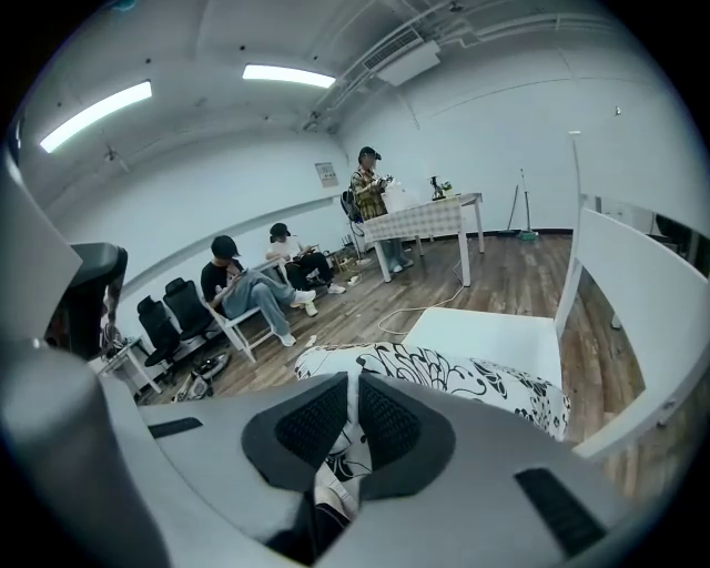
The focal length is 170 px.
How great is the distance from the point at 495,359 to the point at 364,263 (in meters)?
2.956

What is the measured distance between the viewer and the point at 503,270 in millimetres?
1305

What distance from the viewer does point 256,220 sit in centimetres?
240.7

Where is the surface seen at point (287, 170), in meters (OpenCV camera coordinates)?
(-1.231, -2.140, 2.534)

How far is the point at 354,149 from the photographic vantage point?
306.2cm

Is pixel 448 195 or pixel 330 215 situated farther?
pixel 330 215

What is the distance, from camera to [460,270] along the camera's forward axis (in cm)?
162.1

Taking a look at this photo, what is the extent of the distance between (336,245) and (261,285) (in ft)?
7.941

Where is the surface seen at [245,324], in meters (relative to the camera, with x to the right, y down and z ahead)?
(-1.728, 0.580, 2.309)

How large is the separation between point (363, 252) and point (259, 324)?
8.878 feet

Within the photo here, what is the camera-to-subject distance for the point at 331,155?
9.990 feet

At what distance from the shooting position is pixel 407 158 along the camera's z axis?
2515 millimetres

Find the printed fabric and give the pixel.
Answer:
[445, 372]

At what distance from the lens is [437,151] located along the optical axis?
2.128 metres

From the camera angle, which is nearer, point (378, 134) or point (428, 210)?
point (428, 210)

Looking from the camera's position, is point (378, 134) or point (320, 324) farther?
point (378, 134)

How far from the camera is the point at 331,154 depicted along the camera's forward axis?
304.1cm

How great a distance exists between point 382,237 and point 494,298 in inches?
46.43
